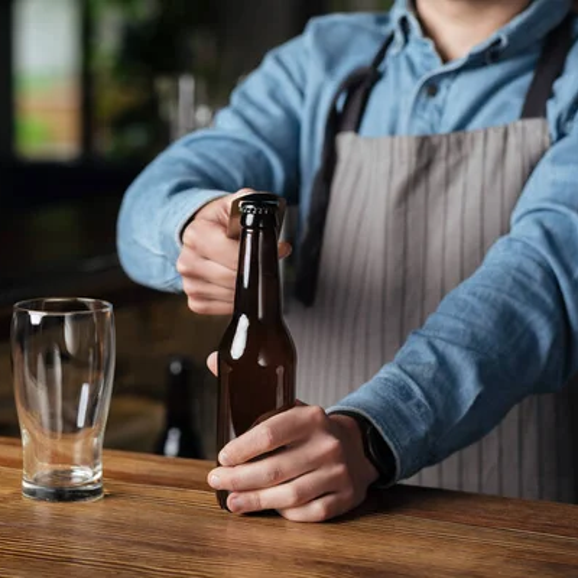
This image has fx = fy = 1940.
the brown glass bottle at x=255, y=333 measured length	0.23 m.
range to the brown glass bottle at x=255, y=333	1.42 m.
